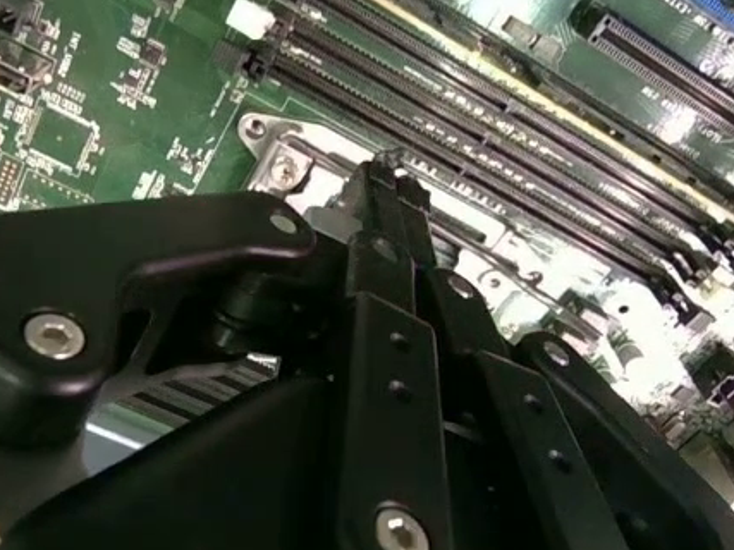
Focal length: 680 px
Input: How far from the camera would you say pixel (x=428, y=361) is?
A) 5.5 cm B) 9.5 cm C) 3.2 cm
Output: B
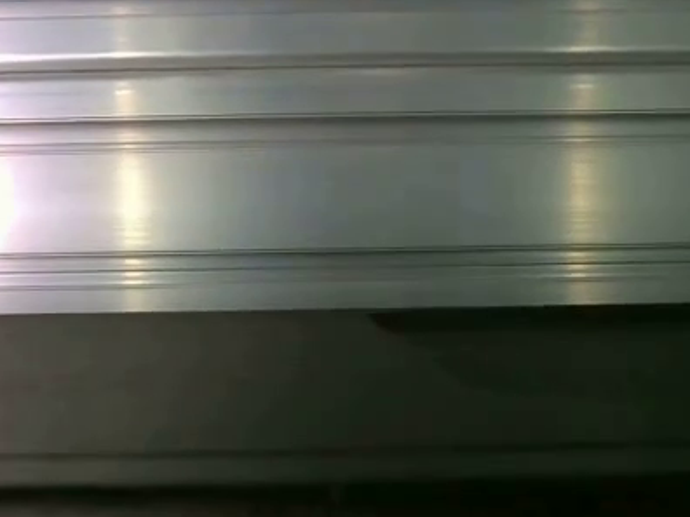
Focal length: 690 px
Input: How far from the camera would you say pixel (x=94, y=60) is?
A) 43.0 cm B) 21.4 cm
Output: B
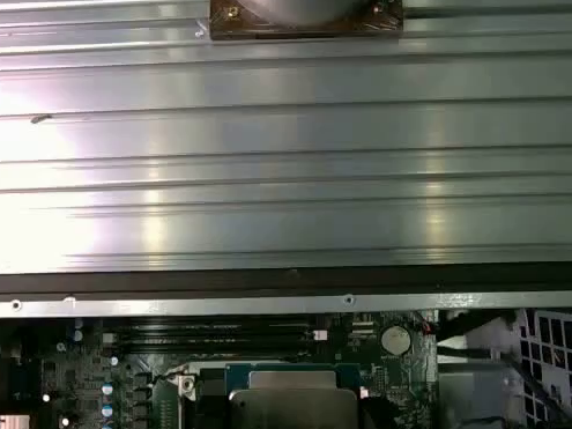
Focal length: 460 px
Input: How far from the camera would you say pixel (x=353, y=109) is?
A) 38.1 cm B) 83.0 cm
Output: A
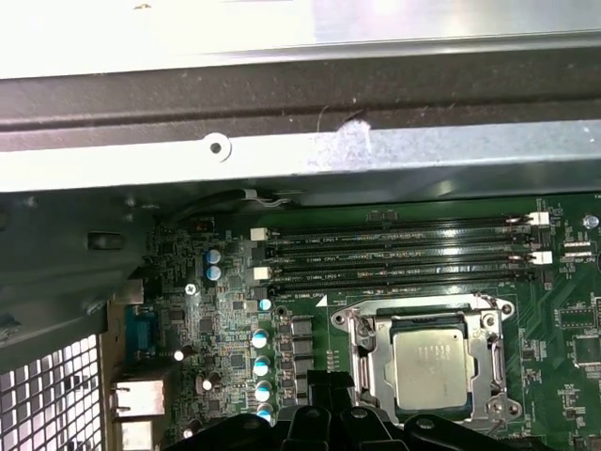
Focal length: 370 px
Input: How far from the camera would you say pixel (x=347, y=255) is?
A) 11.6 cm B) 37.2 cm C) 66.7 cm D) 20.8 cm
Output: D
